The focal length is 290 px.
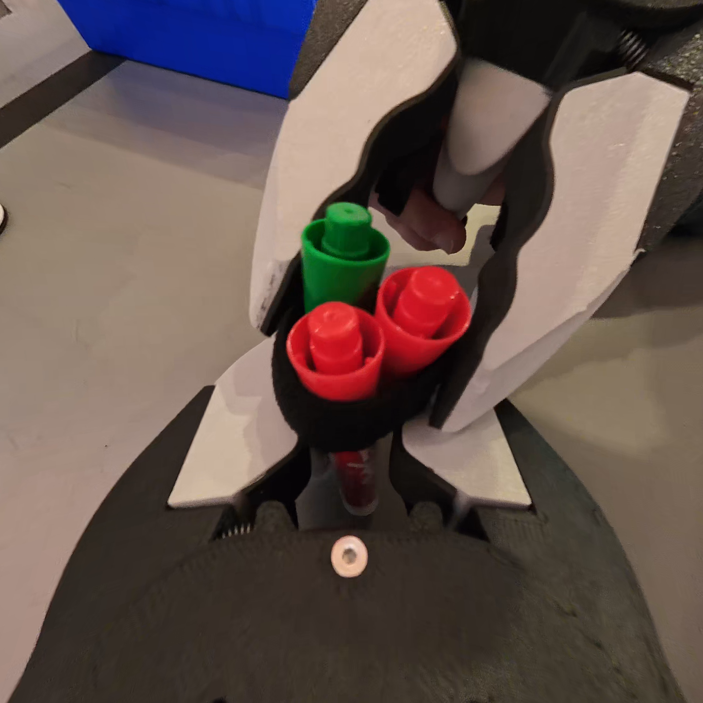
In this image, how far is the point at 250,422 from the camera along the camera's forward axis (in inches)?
3.02

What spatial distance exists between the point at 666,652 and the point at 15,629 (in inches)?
8.57

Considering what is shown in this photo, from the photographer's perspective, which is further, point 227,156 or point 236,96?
point 236,96

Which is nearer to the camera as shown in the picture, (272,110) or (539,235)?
(539,235)

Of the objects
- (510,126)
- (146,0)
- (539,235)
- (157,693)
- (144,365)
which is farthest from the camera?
(146,0)

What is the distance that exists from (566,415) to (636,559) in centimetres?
6.9

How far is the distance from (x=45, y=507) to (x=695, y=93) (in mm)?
272

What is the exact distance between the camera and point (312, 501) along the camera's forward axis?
0.482 ft

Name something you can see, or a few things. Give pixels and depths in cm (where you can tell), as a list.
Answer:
- black band (334,422)
- green-capped marker (344,262): 5.6 cm

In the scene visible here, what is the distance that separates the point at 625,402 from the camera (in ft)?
0.56

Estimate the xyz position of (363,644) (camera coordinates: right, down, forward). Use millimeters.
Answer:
(2, 40, 40)

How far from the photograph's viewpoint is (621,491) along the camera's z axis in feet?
0.49

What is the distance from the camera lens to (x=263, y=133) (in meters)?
0.27

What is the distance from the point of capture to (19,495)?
0.476 ft

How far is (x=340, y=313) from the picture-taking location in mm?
54

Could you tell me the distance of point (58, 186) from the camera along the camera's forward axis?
23.3 centimetres

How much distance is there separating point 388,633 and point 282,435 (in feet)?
0.14

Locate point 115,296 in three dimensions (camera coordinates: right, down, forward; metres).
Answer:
(-0.154, -0.036, 0.193)
